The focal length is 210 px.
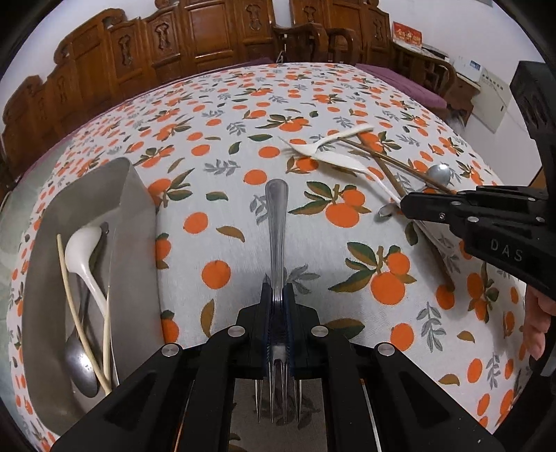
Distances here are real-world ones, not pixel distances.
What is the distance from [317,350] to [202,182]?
6.74 inches

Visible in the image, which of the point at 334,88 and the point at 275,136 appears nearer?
the point at 275,136

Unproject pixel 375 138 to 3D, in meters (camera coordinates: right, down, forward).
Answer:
(0.122, -0.123, 0.228)

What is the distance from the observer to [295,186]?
7.11 inches

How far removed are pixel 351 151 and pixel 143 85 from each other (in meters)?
1.186

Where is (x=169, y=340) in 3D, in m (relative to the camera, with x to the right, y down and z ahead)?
(-0.070, 0.068, 0.114)

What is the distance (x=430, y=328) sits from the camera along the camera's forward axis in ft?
0.369

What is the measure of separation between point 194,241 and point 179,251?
1.4cm

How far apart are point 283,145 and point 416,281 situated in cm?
18.2

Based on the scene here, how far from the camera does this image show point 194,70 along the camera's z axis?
2.595 feet

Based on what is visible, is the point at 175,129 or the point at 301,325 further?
the point at 175,129

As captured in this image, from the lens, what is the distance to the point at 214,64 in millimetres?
802

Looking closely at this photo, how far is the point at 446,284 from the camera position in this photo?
0.128m

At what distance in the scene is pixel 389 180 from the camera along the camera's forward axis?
187mm

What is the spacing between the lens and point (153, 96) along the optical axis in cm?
36.8

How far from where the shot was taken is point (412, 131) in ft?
0.813

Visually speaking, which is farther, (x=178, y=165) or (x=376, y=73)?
(x=376, y=73)

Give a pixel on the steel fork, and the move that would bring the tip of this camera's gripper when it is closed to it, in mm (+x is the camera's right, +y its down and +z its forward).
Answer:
(277, 222), offset (0, -45, 26)
